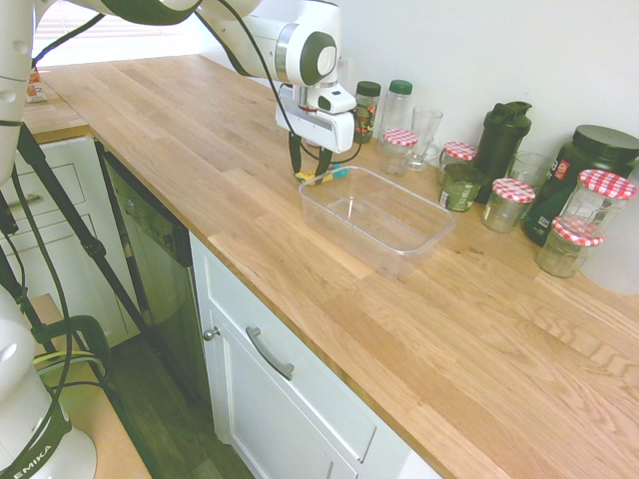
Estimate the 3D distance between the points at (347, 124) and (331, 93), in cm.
6.5
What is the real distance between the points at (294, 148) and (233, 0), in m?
0.444
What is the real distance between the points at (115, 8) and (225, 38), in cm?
34.7
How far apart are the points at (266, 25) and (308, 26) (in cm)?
7.0
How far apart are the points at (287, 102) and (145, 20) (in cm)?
53.8
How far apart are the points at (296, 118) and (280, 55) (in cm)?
19.7
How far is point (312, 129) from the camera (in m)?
0.801
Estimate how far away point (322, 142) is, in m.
0.792
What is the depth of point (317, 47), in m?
0.622
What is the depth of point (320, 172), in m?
0.840
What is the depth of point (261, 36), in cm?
63.6
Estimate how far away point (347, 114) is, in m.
0.754
